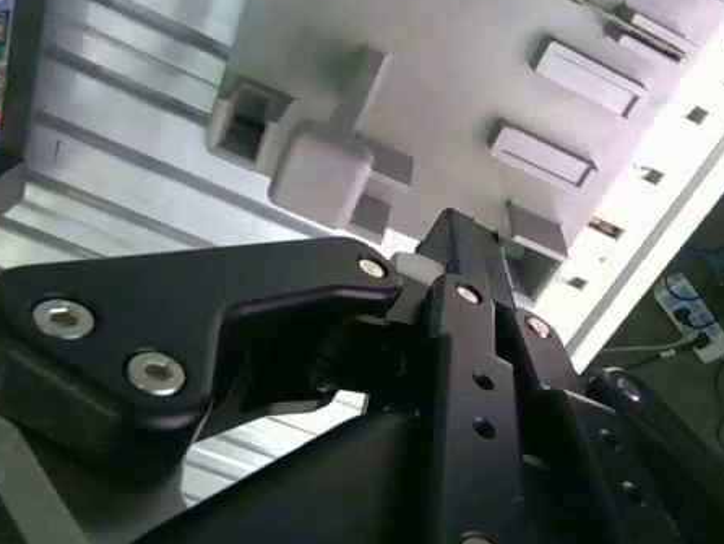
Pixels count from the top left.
The picture puts the spot at pixel x=551, y=263 at a depth of 13.5 in.
Of the spot at pixel x=218, y=43 and the spot at pixel x=56, y=297, the camera is farther from the spot at pixel x=218, y=43.
The distance from the camera to the spot at pixel x=461, y=202 is 14.4 in.
As the crow flies, the spot at pixel x=56, y=297 to the spot at pixel x=432, y=489 is 2.0 in.
The z-distance from the camera to the spot at pixel x=692, y=145 is 13.4 in.
The actual distance between the spot at pixel x=551, y=263 and the spot at pixel x=99, y=190 is close to 10.5 in.
The range from the camera to the spot at pixel x=432, y=489 is 2.8 in.
The depth of the spot at pixel x=99, y=190 is 15.7 in.
